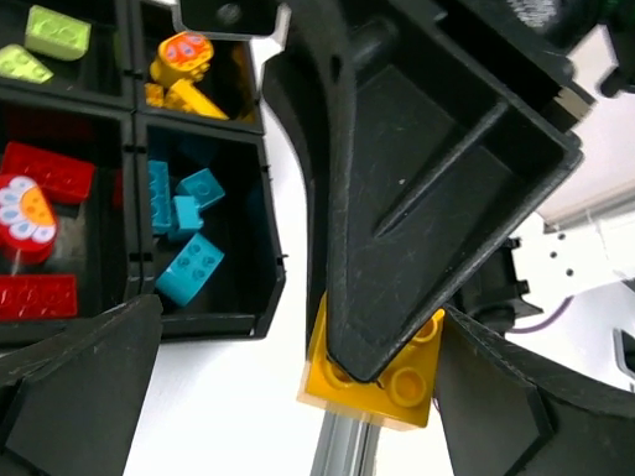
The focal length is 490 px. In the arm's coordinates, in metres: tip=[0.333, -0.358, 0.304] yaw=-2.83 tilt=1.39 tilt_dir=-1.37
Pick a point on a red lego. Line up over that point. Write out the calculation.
Red lego: pixel (3, 296)
Where the gripper would land: (289, 310)
Error right in the image ~ -0.091 m
Error up in the image ~ 0.074 m
Image right, in the arm's axes = (cos(yaw), sin(yaw)) = (cos(-2.83), sin(-2.83)) = (-0.952, -0.307)
Image up, in the arm's axes = (-sin(yaw), cos(yaw)) = (0.307, -0.952)
Move = error right * image right + error up * image up = -0.091 * (-0.952, -0.307) + 0.074 * (0.307, -0.952) = (0.109, -0.043) m
Goal = tip + move = (0.333, -0.358) + (0.109, -0.043) = (0.442, -0.401) m
Length of the move = sqrt(0.109**2 + (-0.043)**2) = 0.117 m
Lined up already (within 0.02 m)? 0.117 >= 0.02, so no
